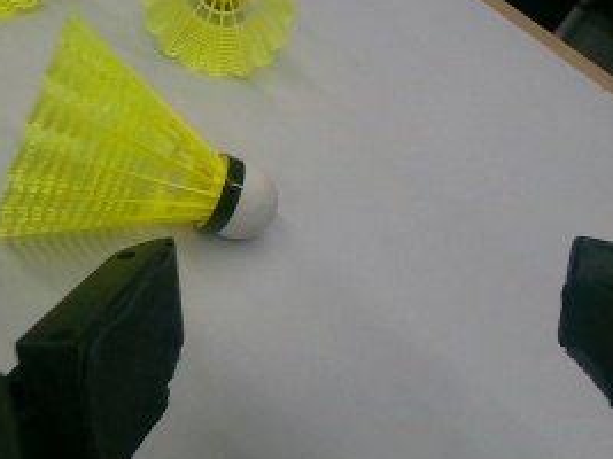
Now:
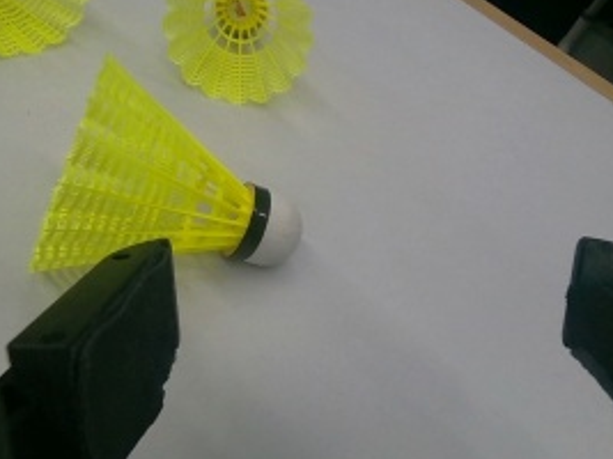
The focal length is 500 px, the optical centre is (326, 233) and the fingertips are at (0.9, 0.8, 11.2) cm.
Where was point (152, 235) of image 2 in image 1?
[119, 204]
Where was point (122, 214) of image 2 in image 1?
[85, 179]
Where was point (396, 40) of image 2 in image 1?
[384, 17]
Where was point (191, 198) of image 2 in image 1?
[160, 165]
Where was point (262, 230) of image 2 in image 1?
[235, 202]
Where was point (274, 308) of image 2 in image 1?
[248, 282]
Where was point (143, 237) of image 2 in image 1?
[109, 205]
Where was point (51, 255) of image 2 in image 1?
[10, 220]
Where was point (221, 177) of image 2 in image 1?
[193, 145]
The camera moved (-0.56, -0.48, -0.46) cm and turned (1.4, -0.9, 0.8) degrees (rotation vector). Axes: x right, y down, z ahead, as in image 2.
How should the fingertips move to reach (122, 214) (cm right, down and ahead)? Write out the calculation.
Match in image 1: (85, 179)
Lens distortion: small
Corrected for the turn = (85, 179) rotated by (-1.4, 0.9, -0.8) degrees = (94, 195)
Disparity in x = 94 − 122 = -28 px
Pixels from centre = 94 − 326 = -232 px
Depth = (focal length × move right − pixels from centre × move ahead) / disparity = (500 × (-0.56) − (-232) × (-0.46)) / (-28) = (-280 − 106.72) / (-28) = -386.72 / (-28) = 13.8 cm
Right of the camera = (x − centre x) × depth / focal length = (122 − 326) × 13.8 / 500 = -5.6 cm
Down from the camera = (y − centre y) × depth / focal length = (214 − 233) × 13.8 / 500 = -0.5 cm
Offset = (right, down, depth) − fingertips = (-5.6, -0.5, 13.8) − (0.9, 0.8, 11.2) = (-6.5, -1.3, 2.6) cm
Between the fingers? no
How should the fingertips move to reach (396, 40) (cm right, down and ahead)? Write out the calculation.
Match in image 1: (384, 17)
Lens distortion: small
Corrected for the turn = (384, 17) rotated by (-1.4, 0.9, -0.8) degrees = (388, 30)
Disparity in y = 30 − 40 = -10 px
Pixels from centre = 30 − 233 = -203 px
Depth = (focal length × move down − pixels from centre × move ahead) / disparity = (500 × (-0.48) − (-203) × (-0.46)) / (-10) = (-240 − 93.38) / (-10) = -333.38 / (-10) = 33.3 cm
Right of the camera ≈ 4.7 cm
Down from the camera ≈ -13.0 cm
Offset = (right, down, depth) − fingertips = (4.7, -13.0, 33.3) − (0.9, 0.8, 11.2) = (3.8, -13.8, 22.1) cm
Between the fingers? no
